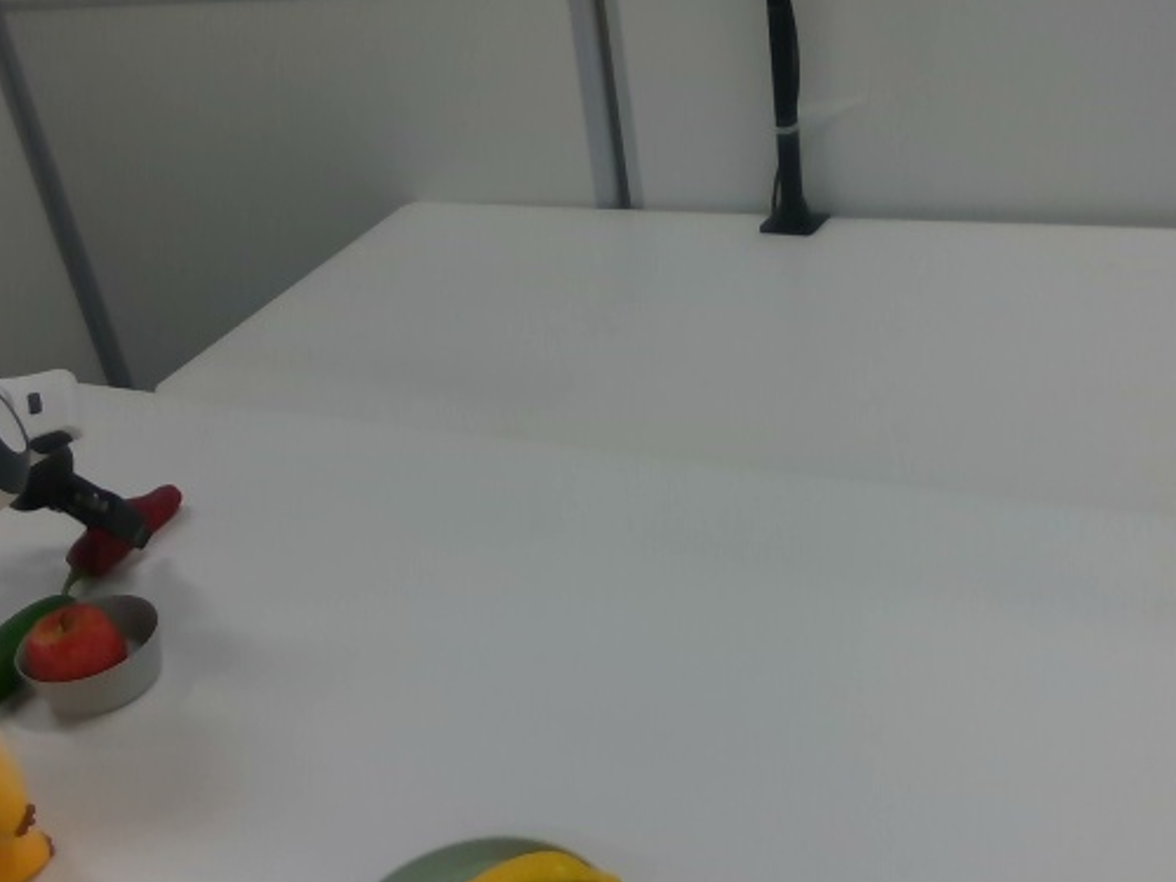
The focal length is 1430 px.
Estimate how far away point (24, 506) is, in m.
1.261
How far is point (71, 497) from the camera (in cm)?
127.7
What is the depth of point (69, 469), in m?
1.267
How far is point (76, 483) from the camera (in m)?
1.277
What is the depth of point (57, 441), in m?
1.204
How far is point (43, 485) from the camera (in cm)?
124.7
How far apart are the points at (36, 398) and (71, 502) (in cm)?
11.5
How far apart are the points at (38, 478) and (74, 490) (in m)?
0.042
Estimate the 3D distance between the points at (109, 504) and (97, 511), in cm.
1.2
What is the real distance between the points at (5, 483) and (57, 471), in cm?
16.9
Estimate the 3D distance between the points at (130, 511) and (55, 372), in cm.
15.1
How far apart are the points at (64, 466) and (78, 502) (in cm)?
3.8
